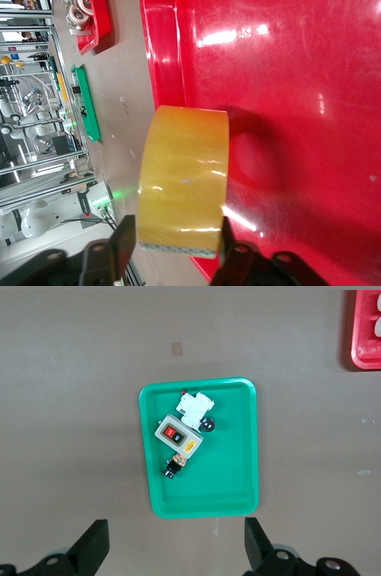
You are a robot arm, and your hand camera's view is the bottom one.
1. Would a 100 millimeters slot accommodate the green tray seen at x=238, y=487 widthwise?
No
